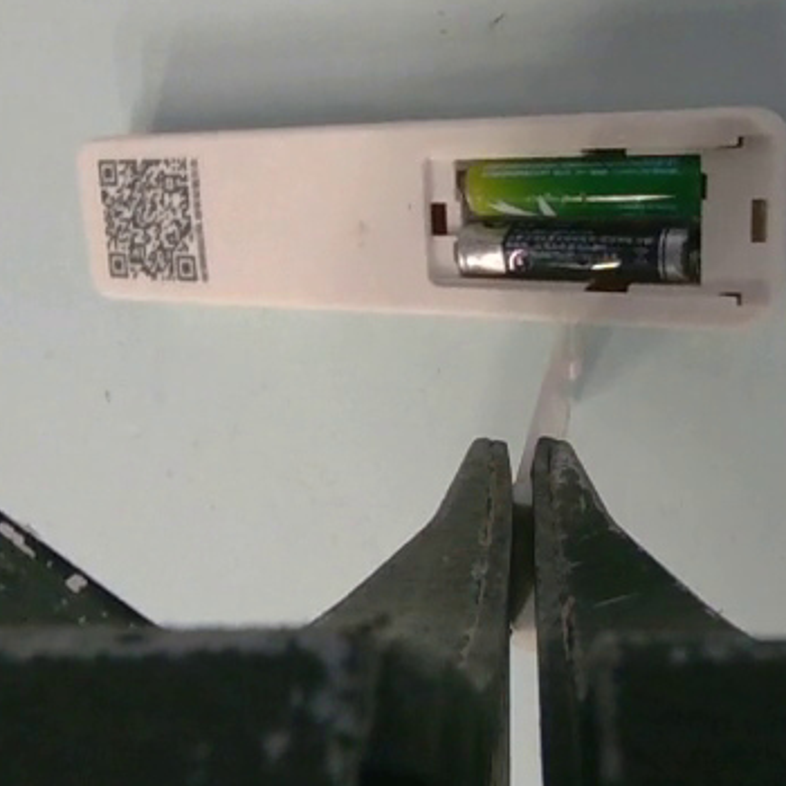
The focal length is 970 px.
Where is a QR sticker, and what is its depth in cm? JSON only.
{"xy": [149, 187], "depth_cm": 20.1}
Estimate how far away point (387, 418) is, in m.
0.214
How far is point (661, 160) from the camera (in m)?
0.157
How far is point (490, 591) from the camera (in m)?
0.088
